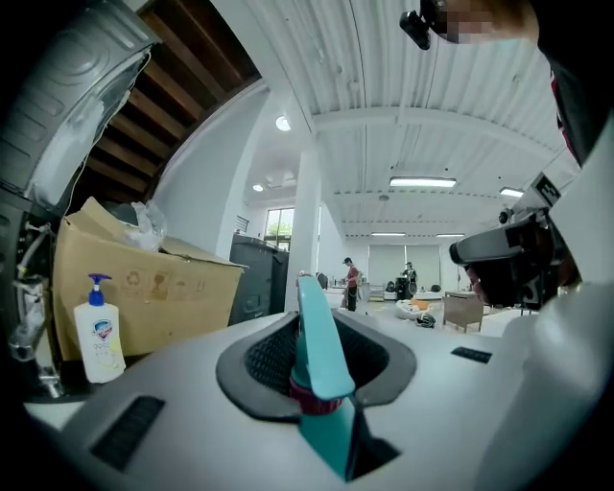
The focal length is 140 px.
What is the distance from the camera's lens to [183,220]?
818 mm

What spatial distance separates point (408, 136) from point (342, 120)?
1.00 metres

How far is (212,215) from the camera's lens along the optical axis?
0.71 meters

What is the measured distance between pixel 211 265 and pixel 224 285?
9.4 centimetres

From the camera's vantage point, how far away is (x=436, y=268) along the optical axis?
4886 millimetres

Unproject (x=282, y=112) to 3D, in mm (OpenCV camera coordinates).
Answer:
(-269, -1343, 1189)

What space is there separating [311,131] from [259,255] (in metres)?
1.48

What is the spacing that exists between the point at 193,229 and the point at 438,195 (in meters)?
4.22

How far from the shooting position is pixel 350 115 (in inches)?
50.23

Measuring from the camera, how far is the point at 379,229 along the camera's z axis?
191.07 inches

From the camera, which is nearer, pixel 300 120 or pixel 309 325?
pixel 309 325

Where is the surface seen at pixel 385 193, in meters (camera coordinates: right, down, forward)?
(1.716, -1.095, 2.928)

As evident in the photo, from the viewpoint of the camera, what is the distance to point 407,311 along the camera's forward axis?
10.570 ft

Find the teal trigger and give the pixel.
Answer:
(318, 363)

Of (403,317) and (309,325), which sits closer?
(309,325)

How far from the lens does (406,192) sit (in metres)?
2.73

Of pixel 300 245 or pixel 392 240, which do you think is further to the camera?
pixel 392 240

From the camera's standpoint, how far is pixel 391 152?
183.5cm
